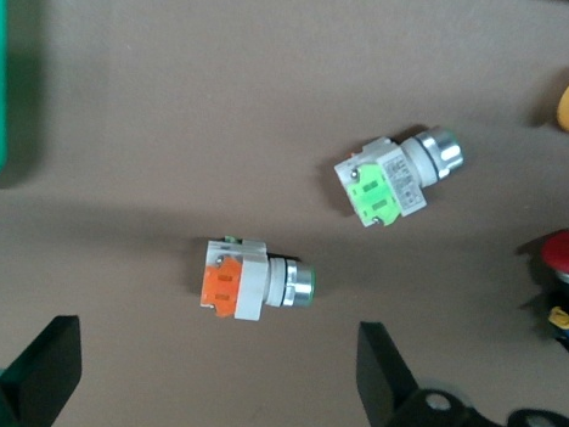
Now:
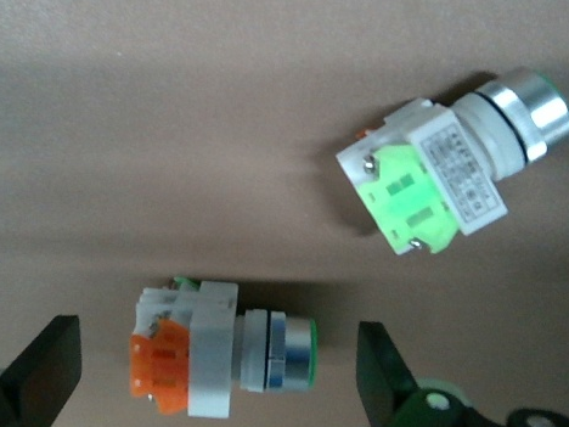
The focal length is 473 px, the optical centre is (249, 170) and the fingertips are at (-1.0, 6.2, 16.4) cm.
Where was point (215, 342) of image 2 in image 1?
[257, 272]
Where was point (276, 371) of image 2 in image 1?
[289, 294]
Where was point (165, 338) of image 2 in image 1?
[227, 269]
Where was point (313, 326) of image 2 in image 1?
[312, 269]
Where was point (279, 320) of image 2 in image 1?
[291, 264]
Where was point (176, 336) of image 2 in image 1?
[234, 267]
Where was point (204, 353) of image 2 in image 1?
[250, 279]
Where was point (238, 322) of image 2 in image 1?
[267, 264]
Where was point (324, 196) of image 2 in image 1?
[322, 190]
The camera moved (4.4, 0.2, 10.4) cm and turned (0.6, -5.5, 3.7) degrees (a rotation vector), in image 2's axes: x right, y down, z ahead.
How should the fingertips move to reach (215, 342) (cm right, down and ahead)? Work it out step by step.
Match in image 1: (257, 272)
Lens distortion: small
Corrected for the turn = (257, 272) rotated by (-0.6, 5.5, -3.7) degrees = (309, 276)
Shift in x = 309 - 215 = 94 px
Pixels from centre = 309 - 249 = 60 px
Depth = (focal length * move right - pixels from centre * move ahead) / shift = (473 * 4.4 - 60 * 10.4) / 94 = (2081.2 - 624) / 94 = 1457.2 / 94 = 15.5 cm
Right of the camera = (x - centre x) * depth / focal length = (215 - 249) * 15.5 / 473 = -1.1 cm
Down from the camera = (y - centre y) * depth / focal length = (342 - 170) * 15.5 / 473 = 5.6 cm
From the fingertips = (right, down, depth) - fingertips = (-1.1, 5.6, 15.5) - (-1.0, 6.2, 16.4) = (-0.1, -0.6, -0.9) cm
If I closed now, would that point be between the fingertips? yes
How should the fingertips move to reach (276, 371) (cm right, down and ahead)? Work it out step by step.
Match in image 1: (289, 294)
Lens distortion: small
Corrected for the turn = (289, 294) rotated by (-0.6, 5.5, -3.7) degrees = (344, 297)
Shift in y = 297 - 371 = -74 px
Pixels from centre = 297 - 170 = 127 px
Depth = (focal length * move down - pixels from centre * move ahead) / shift = (473 * 0.2 - 127 * 10.4) / (-74) = (94.6 - 1320.8) / (-74) = -1226.2 / (-74) = 16.6 cm
Right of the camera = (x - centre x) * depth / focal length = (276 - 249) * 16.6 / 473 = 0.9 cm
Down from the camera = (y - centre y) * depth / focal length = (371 - 170) * 16.6 / 473 = 7.1 cm
From the fingertips = (right, down, depth) - fingertips = (0.9, 7.1, 16.6) - (-1.0, 6.2, 16.4) = (1.9, 0.9, 0.2) cm
If I closed now, would that point be between the fingertips? yes
